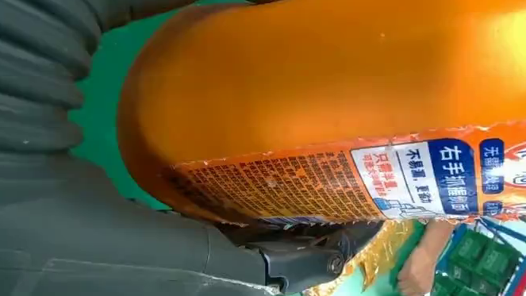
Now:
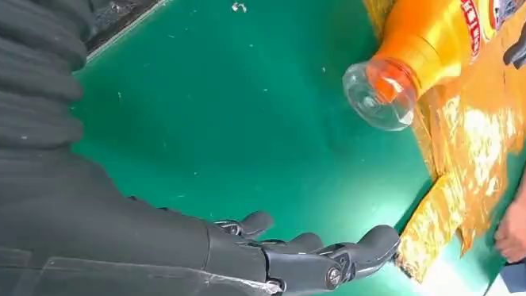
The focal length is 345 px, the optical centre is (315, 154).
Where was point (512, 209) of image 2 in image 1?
[416, 253]
